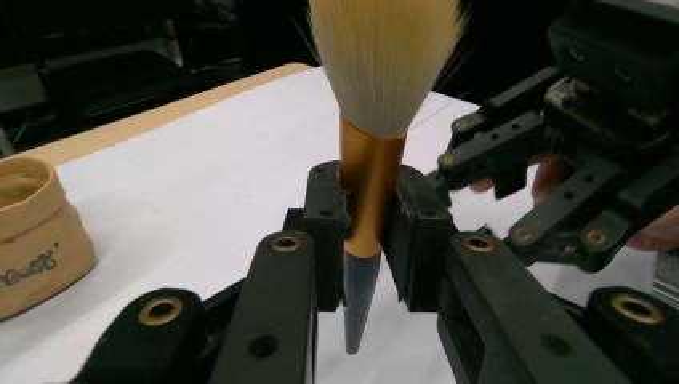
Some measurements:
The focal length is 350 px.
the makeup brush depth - 3 in
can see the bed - N
